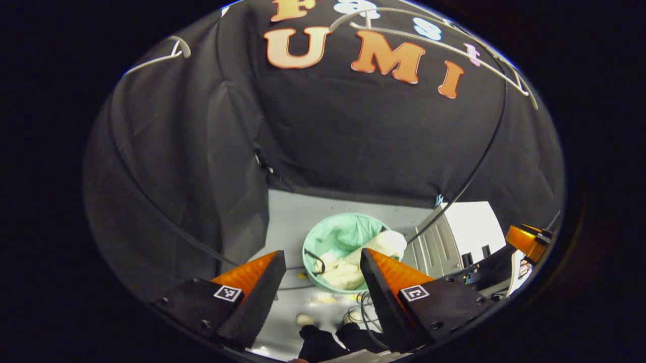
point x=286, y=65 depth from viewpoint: 58.6 cm
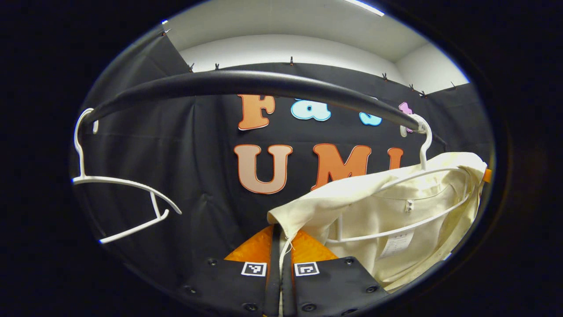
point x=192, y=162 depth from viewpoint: 78.0 cm
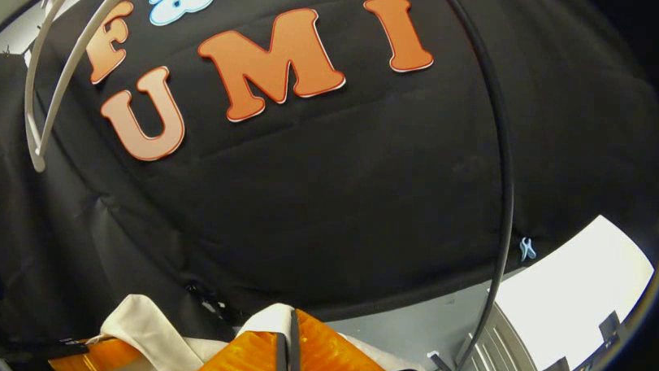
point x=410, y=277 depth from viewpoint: 108.5 cm
